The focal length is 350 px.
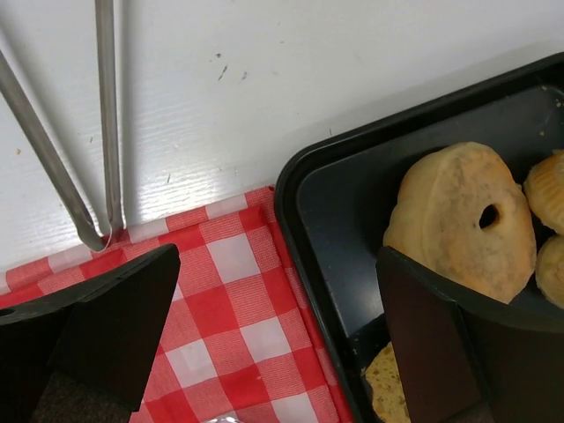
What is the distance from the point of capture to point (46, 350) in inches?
2.78

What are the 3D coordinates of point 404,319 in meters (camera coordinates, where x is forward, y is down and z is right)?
(0.114, 0.037, 0.038)

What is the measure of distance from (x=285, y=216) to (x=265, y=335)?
0.287 ft

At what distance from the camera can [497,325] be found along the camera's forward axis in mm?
65

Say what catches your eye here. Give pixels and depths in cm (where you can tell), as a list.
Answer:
- tray (305,238): 24.2 cm
- pale ring-shaped bread (463,220)

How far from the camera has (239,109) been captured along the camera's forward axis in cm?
23.4

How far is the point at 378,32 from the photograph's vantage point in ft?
0.764

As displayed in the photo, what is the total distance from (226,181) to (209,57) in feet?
0.274

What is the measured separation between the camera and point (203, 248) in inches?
9.14

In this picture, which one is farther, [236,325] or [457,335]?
[236,325]

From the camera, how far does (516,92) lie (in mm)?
238

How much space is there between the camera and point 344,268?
0.813ft

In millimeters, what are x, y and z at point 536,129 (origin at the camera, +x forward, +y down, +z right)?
(243, -56, 175)

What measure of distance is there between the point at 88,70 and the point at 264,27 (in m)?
0.120

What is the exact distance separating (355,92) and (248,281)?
0.490 ft

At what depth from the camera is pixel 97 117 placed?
0.755 feet

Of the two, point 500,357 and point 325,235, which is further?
point 325,235
